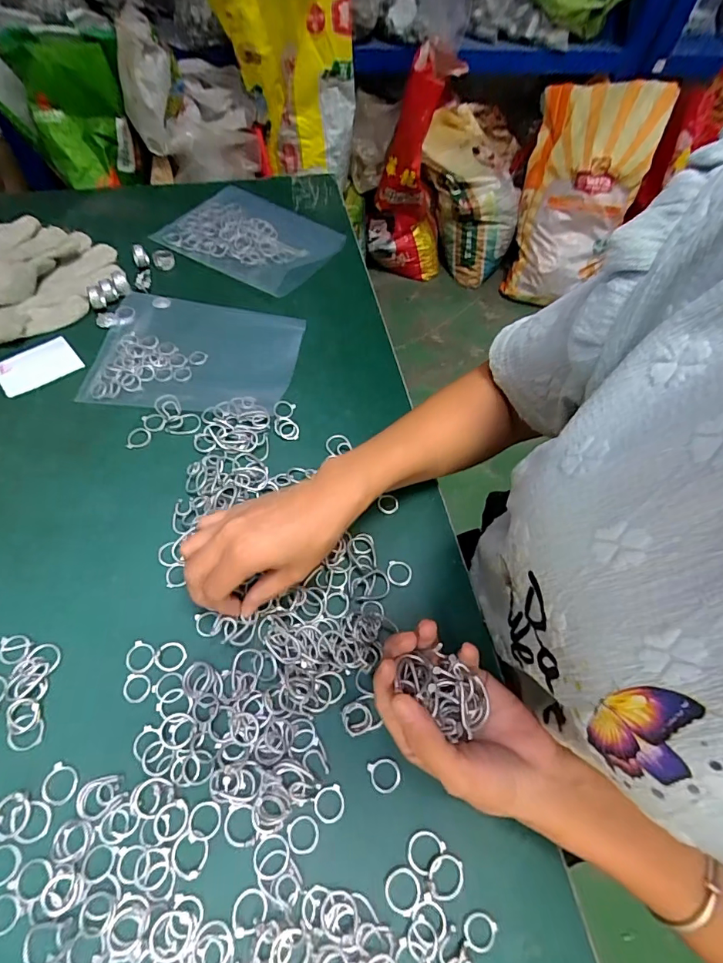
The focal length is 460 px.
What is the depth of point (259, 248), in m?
0.568
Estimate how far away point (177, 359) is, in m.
0.476
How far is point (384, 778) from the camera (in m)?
0.312
